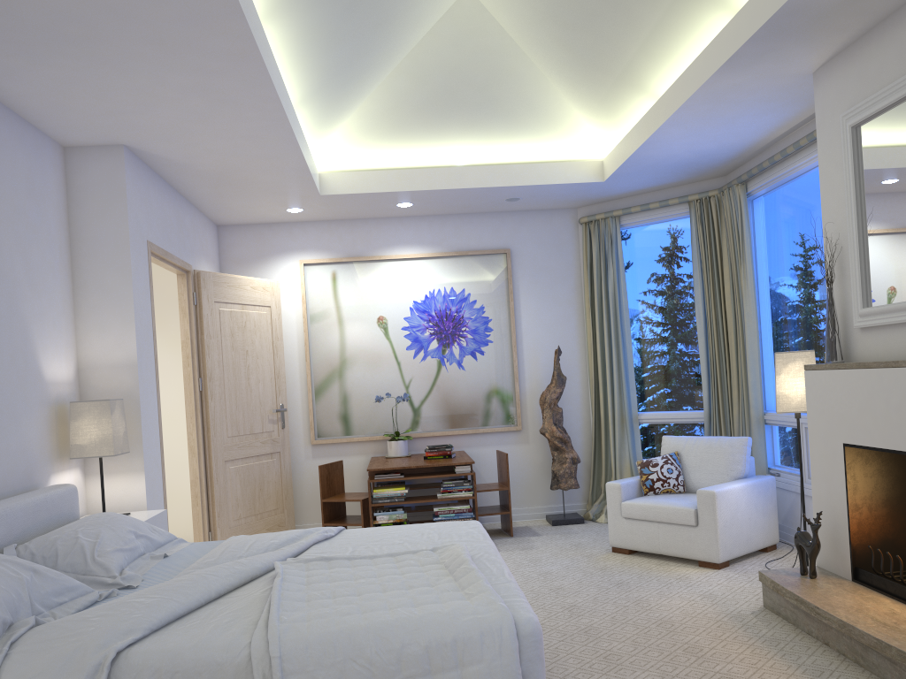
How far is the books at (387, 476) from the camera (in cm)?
543.8
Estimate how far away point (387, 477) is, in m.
5.431
